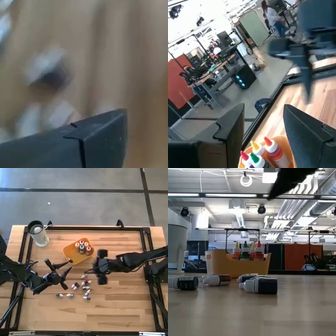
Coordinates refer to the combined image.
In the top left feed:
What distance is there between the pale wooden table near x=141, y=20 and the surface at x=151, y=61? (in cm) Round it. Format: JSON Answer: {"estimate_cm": 7}
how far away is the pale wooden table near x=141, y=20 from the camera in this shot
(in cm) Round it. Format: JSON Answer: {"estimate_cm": 36}
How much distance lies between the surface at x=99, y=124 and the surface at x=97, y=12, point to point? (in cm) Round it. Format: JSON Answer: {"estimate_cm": 29}
